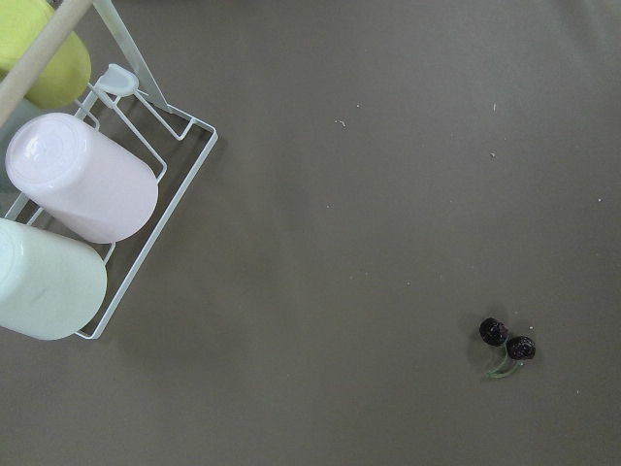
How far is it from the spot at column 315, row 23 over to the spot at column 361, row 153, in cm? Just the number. 15.9
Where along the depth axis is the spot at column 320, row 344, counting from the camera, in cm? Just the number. 41.8
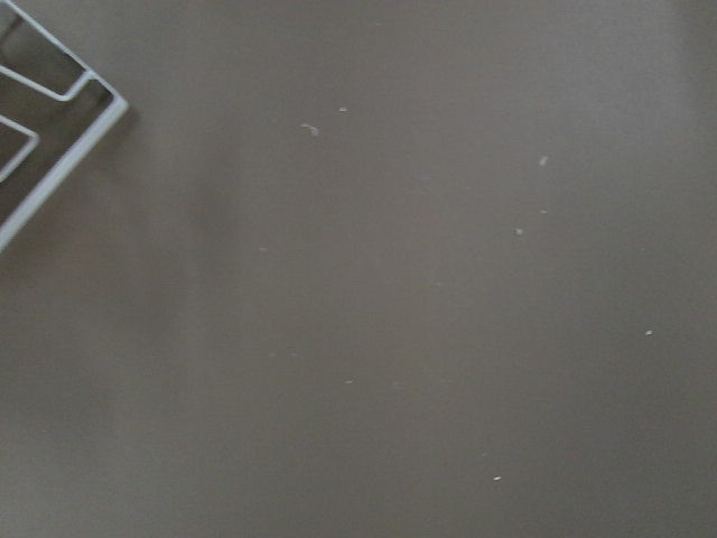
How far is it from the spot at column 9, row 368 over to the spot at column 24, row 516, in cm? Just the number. 9.7
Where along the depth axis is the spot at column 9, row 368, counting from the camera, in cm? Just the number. 34.2
